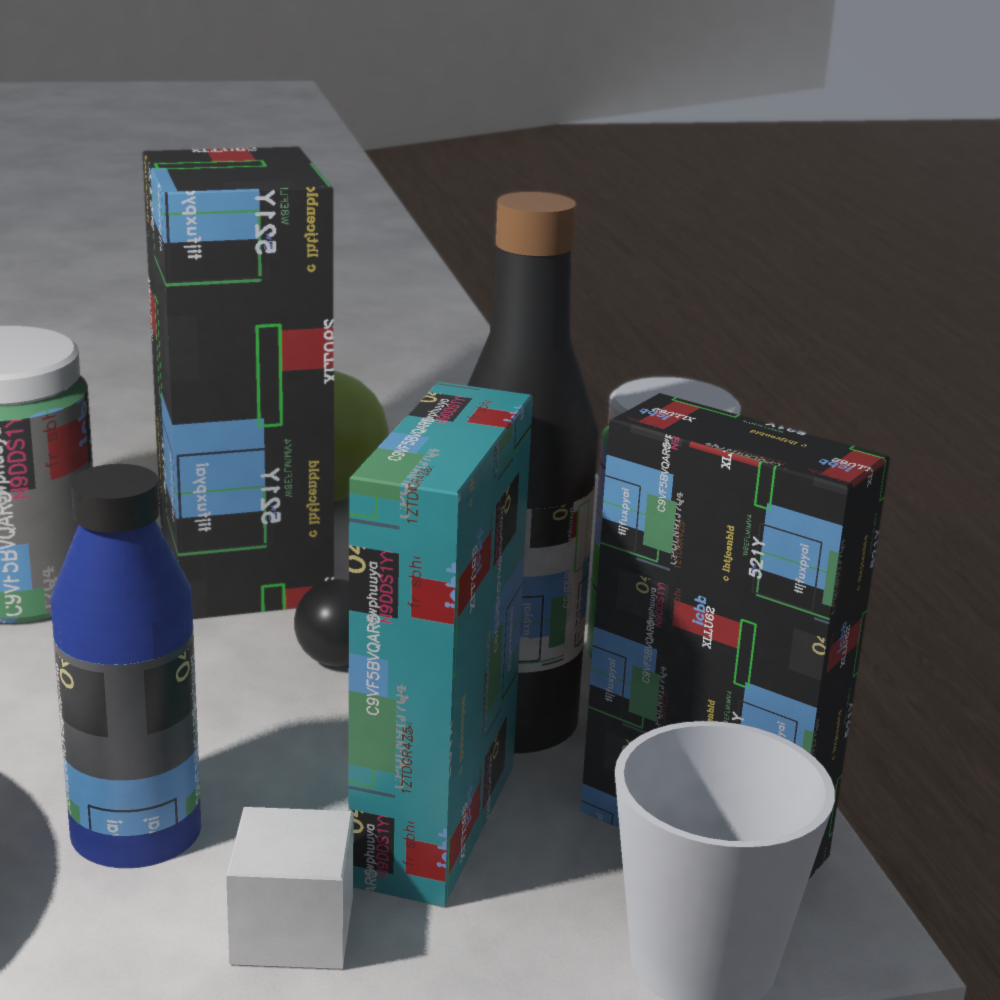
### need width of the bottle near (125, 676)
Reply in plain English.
4.9 centimetres wide.

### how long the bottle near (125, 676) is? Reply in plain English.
That's around 15.4 centimetres.

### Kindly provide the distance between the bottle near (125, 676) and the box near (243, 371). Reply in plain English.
Straight line: 20.5 centimetres.

